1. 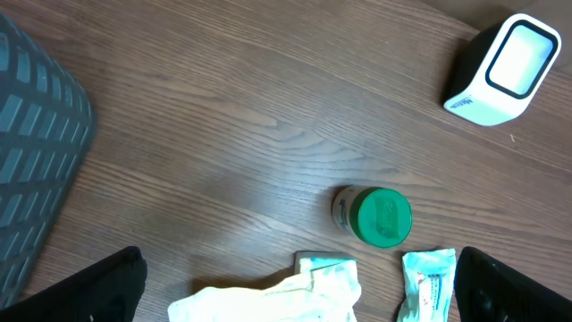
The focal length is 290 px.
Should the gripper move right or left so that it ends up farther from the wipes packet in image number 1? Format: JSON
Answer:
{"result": "left"}
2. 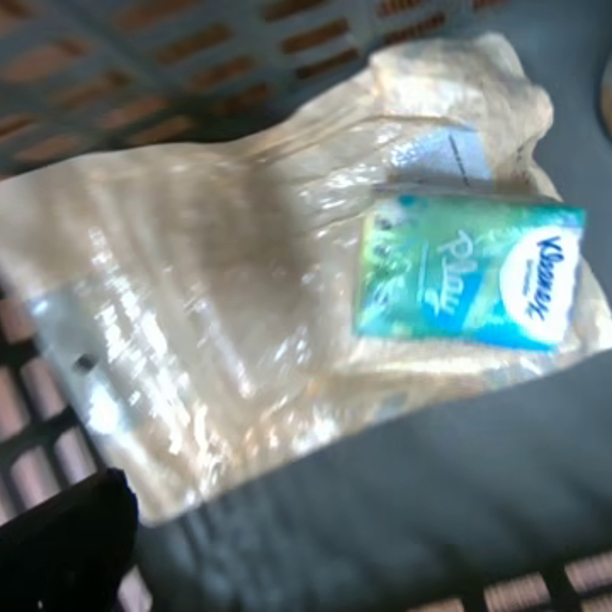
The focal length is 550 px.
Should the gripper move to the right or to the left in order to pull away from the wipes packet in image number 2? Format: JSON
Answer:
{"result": "left"}
